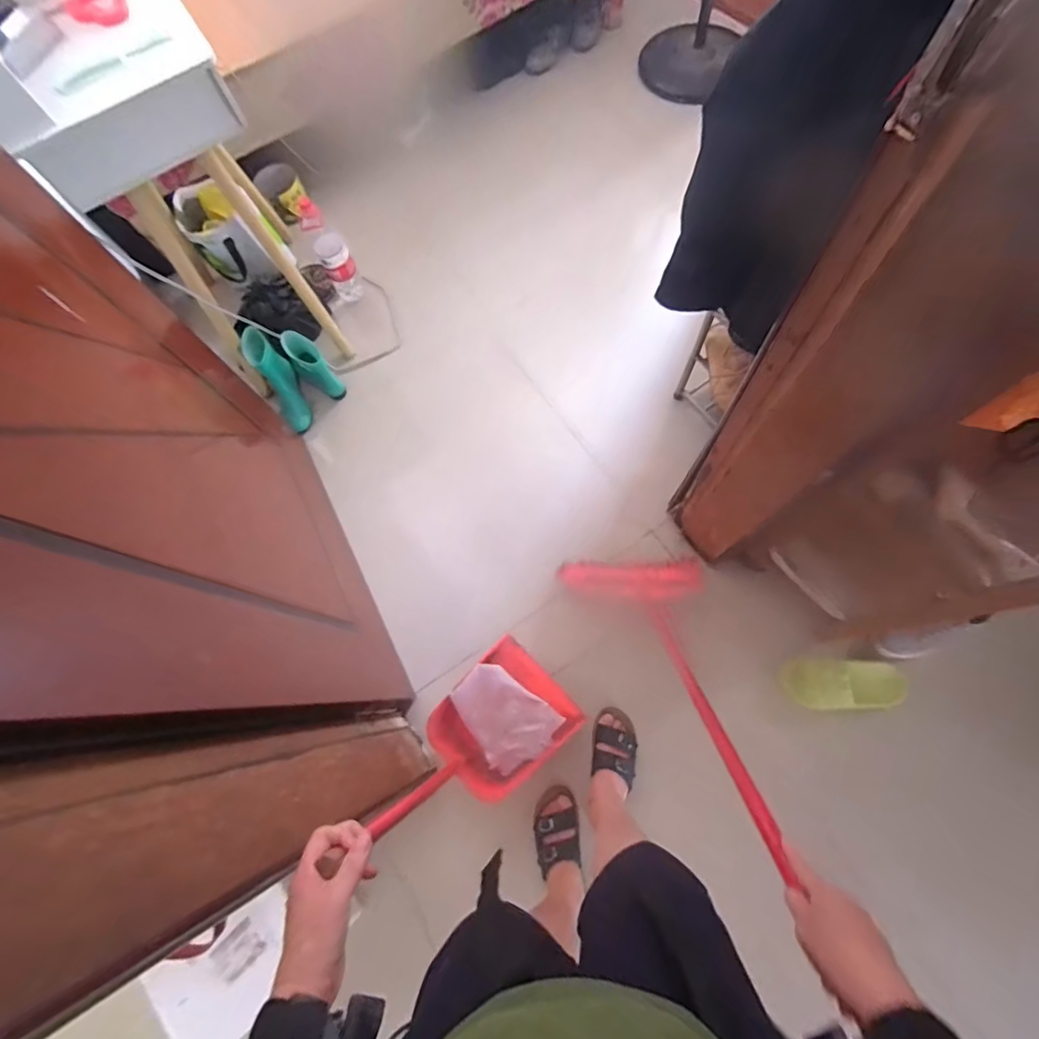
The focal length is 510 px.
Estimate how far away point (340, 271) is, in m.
1.42
